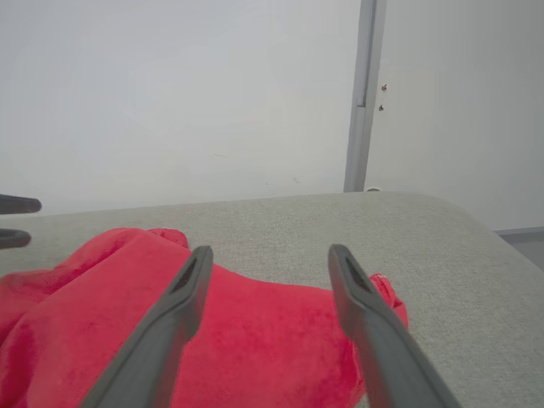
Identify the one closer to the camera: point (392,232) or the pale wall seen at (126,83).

point (392,232)

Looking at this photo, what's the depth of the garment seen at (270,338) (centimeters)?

19 cm

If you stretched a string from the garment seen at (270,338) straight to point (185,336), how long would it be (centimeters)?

13 cm

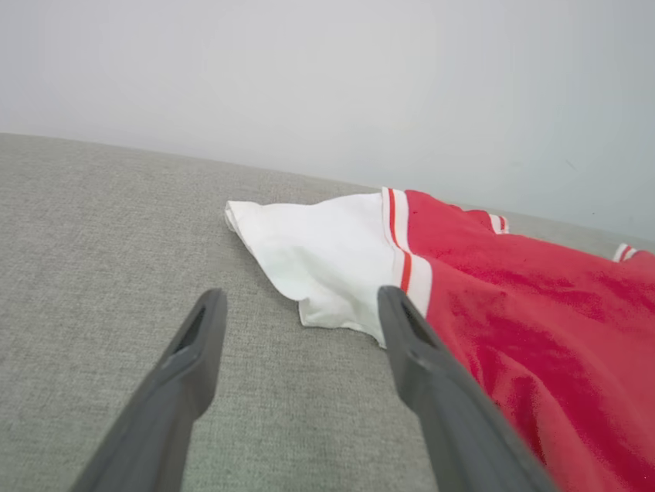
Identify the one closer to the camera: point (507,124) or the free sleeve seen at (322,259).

the free sleeve seen at (322,259)

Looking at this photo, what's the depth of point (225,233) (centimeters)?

25 cm

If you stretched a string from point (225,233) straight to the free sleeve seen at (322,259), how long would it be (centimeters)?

9 cm

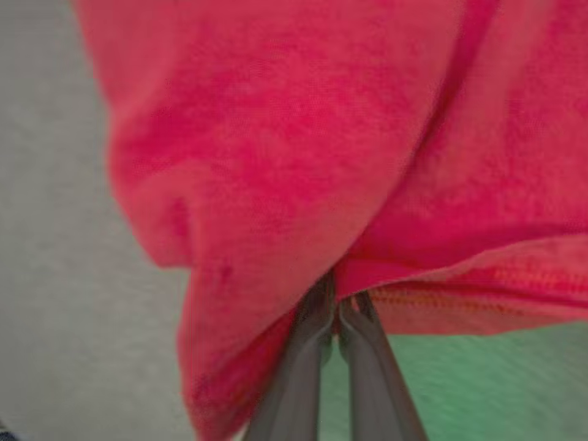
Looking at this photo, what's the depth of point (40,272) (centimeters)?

15 cm

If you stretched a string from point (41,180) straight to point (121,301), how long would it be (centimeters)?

7 cm

